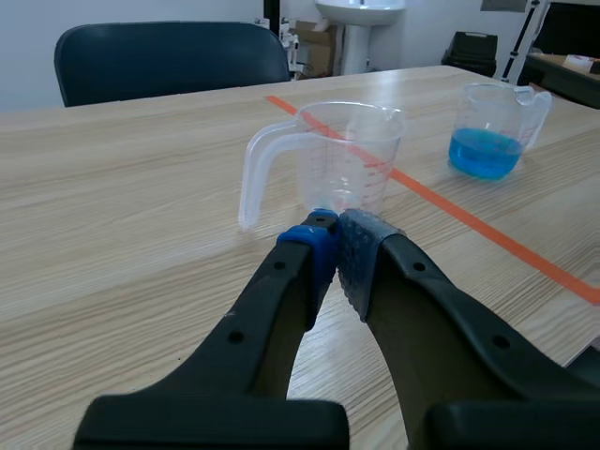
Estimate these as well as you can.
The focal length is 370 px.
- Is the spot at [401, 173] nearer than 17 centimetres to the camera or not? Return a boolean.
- False
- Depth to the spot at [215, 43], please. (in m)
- 0.694 metres.
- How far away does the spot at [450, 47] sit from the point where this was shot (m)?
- 2.197 metres.
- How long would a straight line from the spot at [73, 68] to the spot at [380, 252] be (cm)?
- 68.6 centimetres.
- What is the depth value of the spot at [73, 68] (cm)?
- 59.2 centimetres.
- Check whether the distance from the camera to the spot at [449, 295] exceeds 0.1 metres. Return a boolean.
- False
